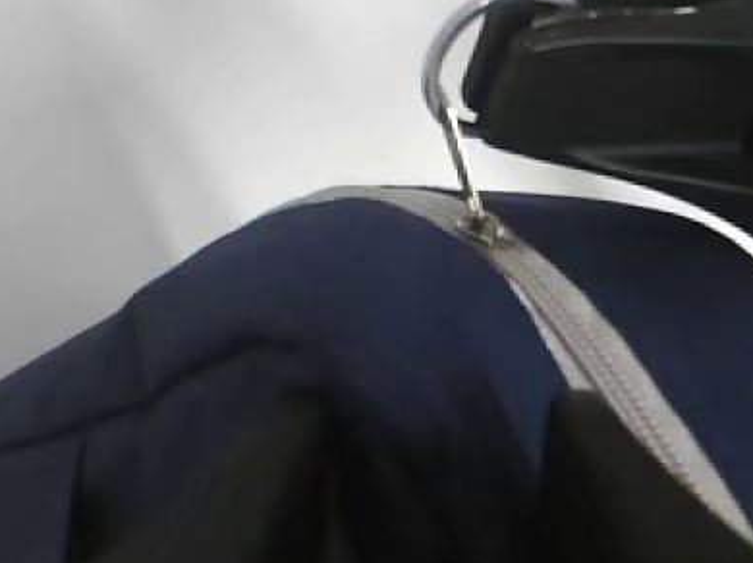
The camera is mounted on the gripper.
The gripper is lined up with the navy fabric at pixel (450,407) once it moves 0.001 m right and 0.016 m up.
The distance between the lens and the navy fabric at pixel (450,407) is 0.110 m.
